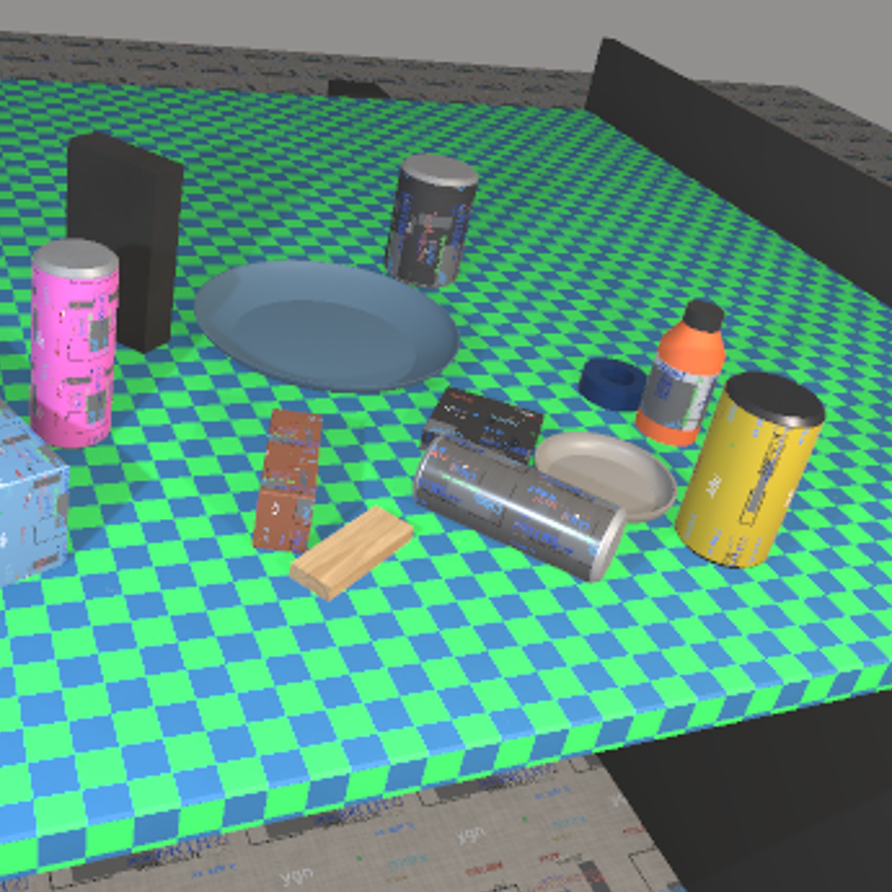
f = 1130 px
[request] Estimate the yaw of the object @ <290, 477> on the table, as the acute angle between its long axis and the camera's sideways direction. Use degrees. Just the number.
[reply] 87
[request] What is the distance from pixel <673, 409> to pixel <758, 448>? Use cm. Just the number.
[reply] 17
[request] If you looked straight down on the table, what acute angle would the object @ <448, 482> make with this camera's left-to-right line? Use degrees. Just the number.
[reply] 26
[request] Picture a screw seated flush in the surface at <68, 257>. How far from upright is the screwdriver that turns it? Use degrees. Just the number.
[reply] 2
